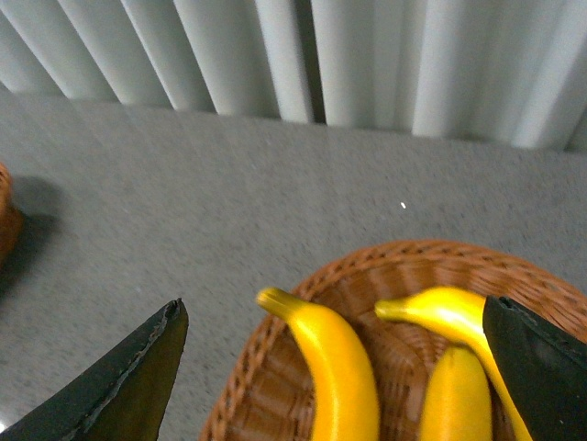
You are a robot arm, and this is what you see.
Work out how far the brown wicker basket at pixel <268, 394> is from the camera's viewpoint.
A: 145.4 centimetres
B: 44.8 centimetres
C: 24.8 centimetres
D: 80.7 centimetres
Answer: C: 24.8 centimetres
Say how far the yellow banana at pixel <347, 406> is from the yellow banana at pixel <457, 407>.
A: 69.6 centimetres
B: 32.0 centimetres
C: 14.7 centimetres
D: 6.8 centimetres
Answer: D: 6.8 centimetres
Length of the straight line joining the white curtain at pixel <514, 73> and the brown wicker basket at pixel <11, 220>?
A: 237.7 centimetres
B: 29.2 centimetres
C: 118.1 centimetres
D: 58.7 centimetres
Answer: D: 58.7 centimetres
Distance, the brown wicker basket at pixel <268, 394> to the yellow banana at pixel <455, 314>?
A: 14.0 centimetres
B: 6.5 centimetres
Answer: A: 14.0 centimetres
